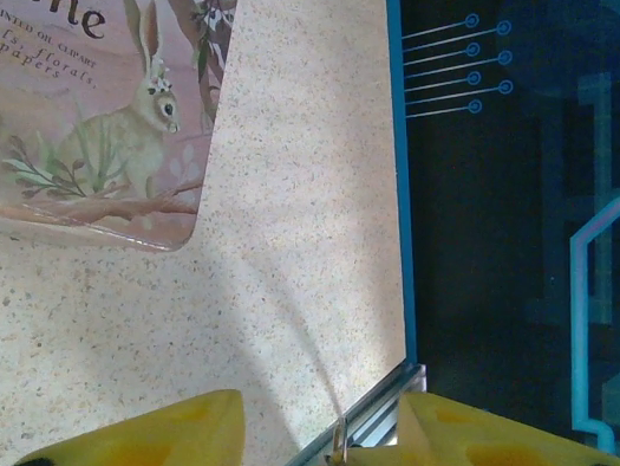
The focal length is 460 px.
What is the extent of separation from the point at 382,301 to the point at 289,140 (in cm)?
25.1

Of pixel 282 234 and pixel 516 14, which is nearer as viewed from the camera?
pixel 282 234

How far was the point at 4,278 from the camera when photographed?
21.8 cm

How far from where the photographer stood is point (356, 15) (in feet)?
1.712

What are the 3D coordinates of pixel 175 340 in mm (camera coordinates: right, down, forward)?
(-89, 71, 303)

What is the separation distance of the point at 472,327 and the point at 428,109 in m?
0.312

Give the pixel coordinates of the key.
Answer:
[343,440]

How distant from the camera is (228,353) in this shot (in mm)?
344

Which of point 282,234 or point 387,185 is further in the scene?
point 387,185

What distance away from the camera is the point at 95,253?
0.257m

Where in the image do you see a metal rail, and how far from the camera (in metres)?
[380, 408], 0.562 metres

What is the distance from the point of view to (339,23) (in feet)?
1.611

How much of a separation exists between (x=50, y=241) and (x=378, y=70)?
1.475ft

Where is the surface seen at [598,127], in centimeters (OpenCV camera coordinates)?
(34.0, -12.5, 53.7)

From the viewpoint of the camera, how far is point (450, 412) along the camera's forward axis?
78 millimetres

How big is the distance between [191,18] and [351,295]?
13.90 inches

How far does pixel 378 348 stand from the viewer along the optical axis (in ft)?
1.835

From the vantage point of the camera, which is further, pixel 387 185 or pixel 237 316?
pixel 387 185

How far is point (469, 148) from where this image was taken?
620 millimetres

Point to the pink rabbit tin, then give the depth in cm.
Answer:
(56,115), 15.7 cm
